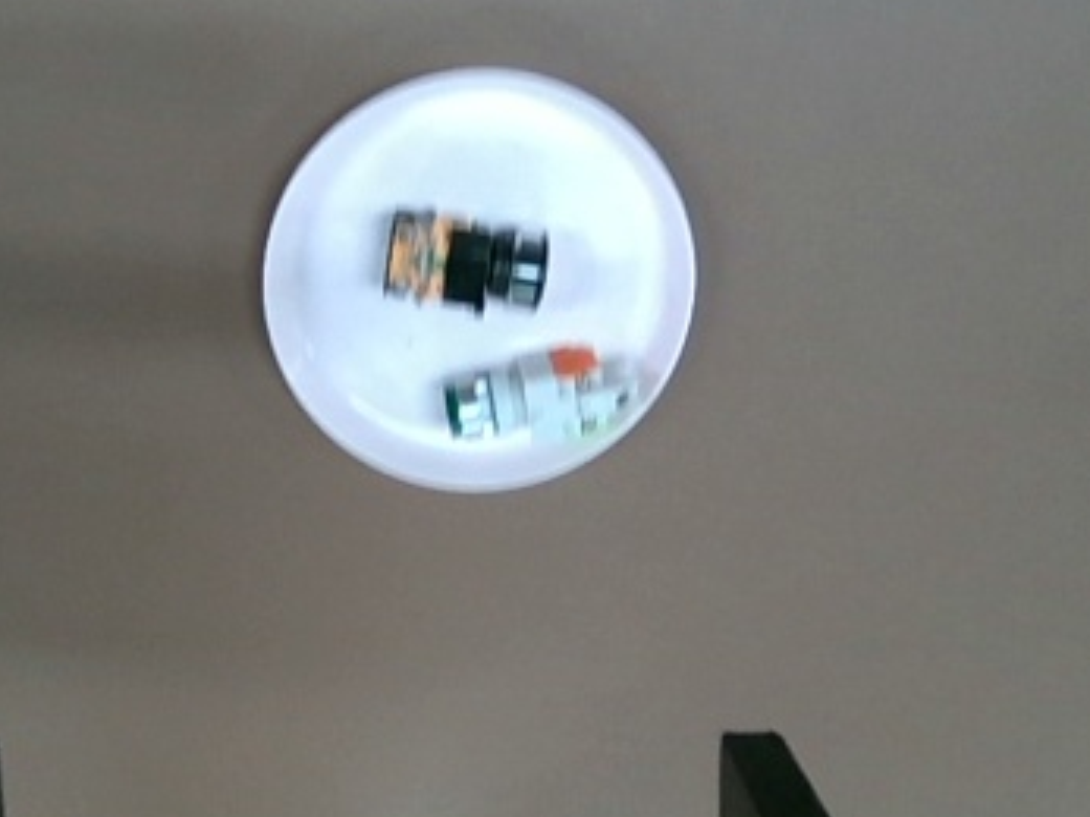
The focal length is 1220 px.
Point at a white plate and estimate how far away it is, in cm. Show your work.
Pixel: (491, 146)
Endpoints: (265, 279), (692, 279)
Apparent span = 692 − 265 = 427 px
Actual span ≈ 18.4 cm
Depth = focal length × actual span / apparent span = 1220 × 18.4 / 427 = 52.6 cm
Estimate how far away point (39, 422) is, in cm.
54.9
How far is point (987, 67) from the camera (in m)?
0.515
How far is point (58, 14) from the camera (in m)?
0.497
